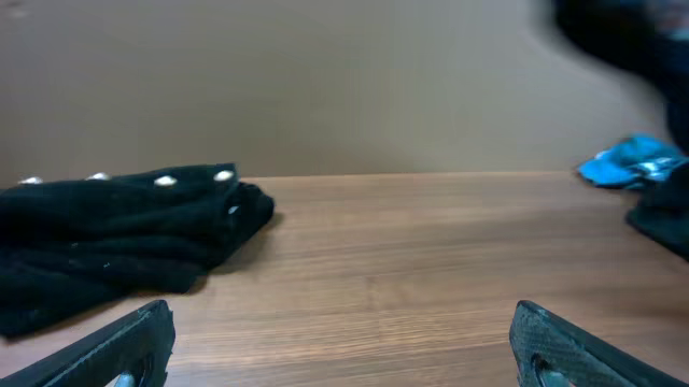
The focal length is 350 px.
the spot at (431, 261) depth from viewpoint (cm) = 41.9
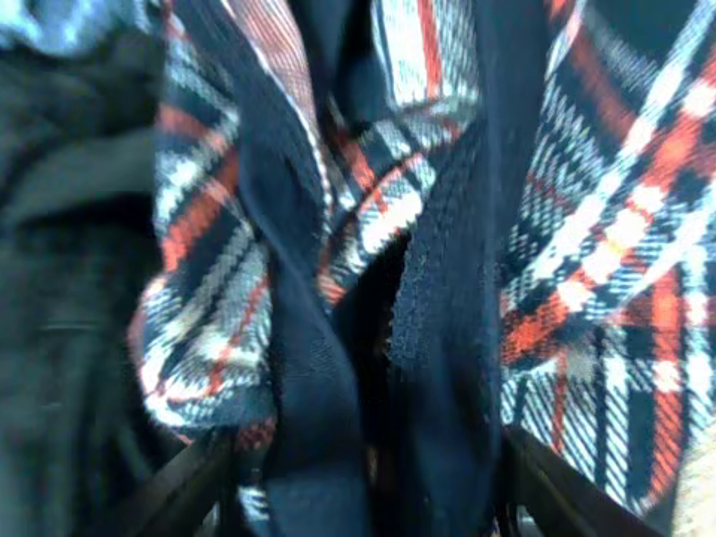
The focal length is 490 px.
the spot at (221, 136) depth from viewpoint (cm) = 9.5
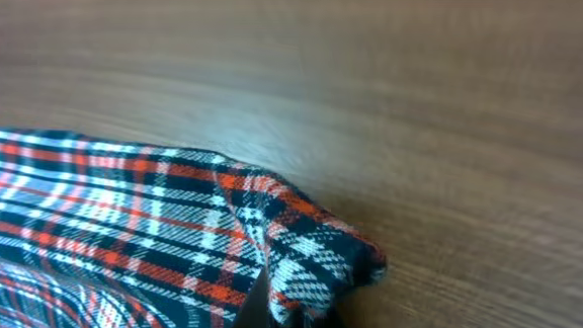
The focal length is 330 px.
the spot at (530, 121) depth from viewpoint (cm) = 13.8
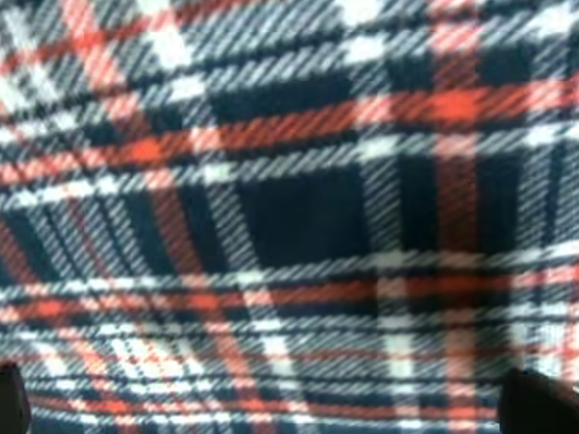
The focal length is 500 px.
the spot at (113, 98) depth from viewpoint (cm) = 7.6
